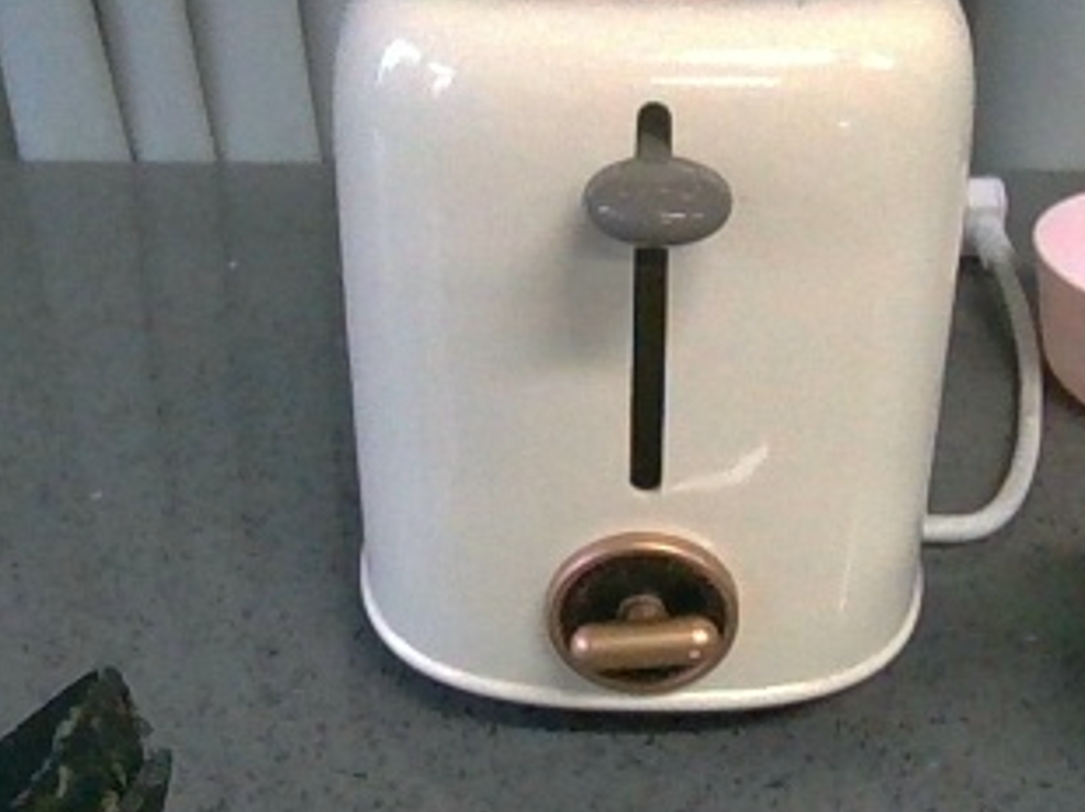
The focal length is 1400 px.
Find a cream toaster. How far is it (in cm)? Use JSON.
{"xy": [652, 183], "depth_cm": 22.0}
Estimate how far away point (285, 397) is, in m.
0.435
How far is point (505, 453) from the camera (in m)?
0.263
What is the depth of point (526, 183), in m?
0.238
